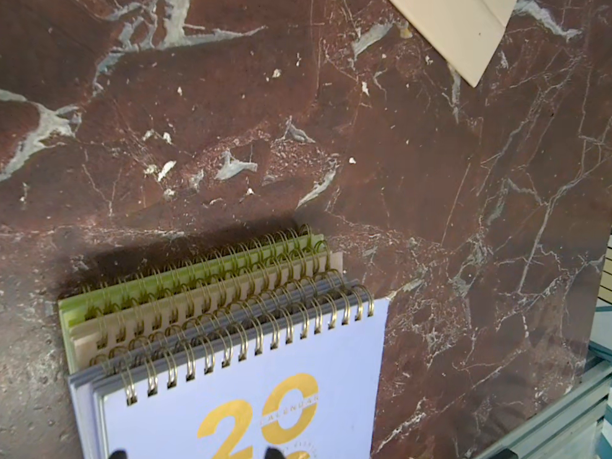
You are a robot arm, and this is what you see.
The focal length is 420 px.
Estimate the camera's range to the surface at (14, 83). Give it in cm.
14.3 cm.

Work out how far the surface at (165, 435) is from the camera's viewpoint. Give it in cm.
16.0 cm.

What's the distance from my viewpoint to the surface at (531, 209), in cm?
42.6 cm.

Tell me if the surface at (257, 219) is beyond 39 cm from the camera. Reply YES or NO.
NO.

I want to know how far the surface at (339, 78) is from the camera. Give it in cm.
25.4 cm.

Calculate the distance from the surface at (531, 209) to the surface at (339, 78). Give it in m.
0.250 m.

